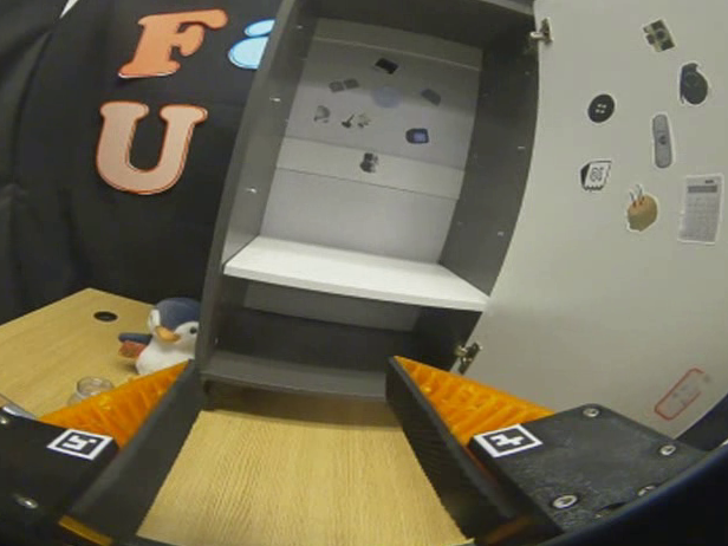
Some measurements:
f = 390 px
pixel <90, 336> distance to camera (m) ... 0.622
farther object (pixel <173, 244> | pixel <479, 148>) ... pixel <173, 244>
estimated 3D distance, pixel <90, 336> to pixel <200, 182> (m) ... 0.518
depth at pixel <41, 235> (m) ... 0.815
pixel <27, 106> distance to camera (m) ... 0.678
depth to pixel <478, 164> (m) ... 0.688
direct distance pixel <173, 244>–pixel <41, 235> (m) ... 0.453
